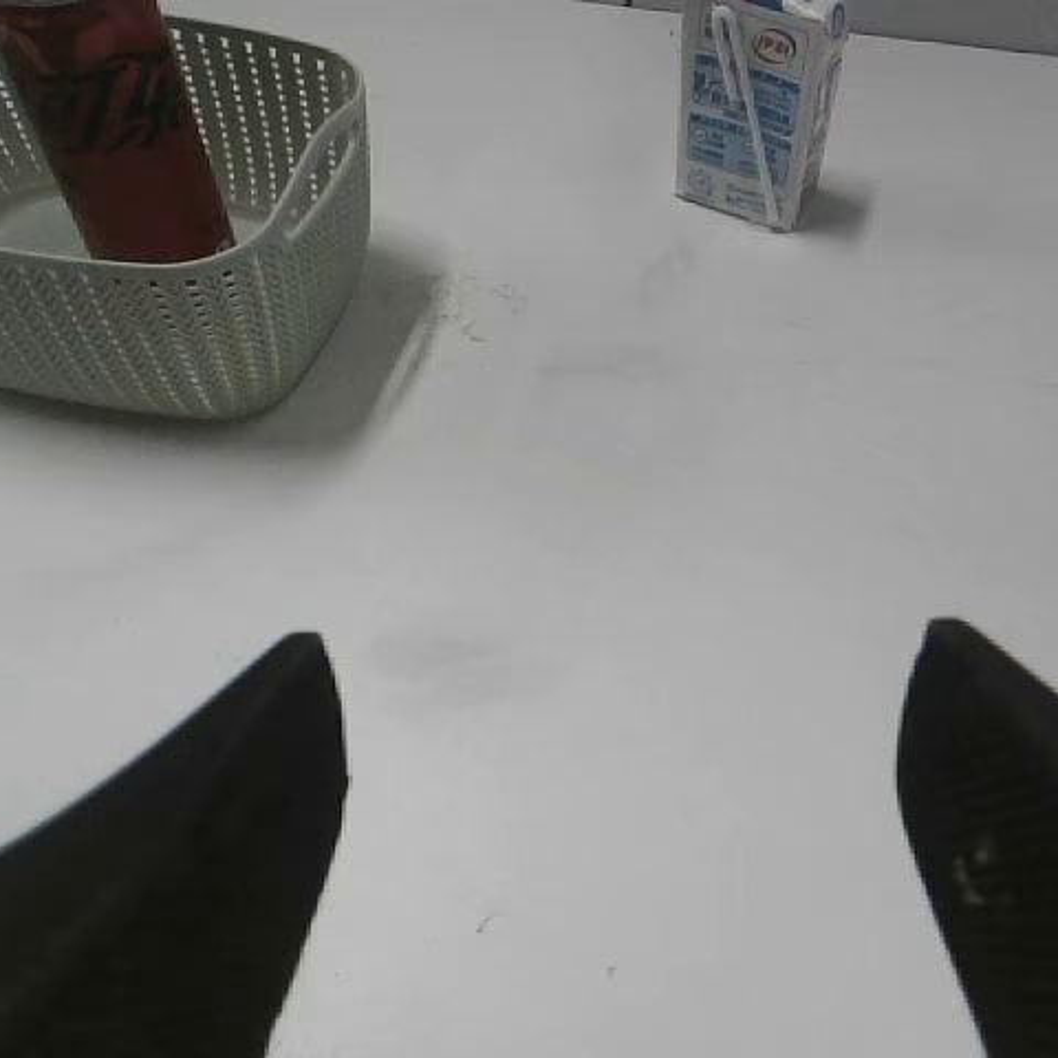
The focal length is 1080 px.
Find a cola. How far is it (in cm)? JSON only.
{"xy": [120, 133], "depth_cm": 38.2}
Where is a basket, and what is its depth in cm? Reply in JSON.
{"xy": [170, 331], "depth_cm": 38.4}
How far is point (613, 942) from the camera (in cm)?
32.2
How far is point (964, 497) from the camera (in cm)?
42.8
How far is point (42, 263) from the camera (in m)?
0.35
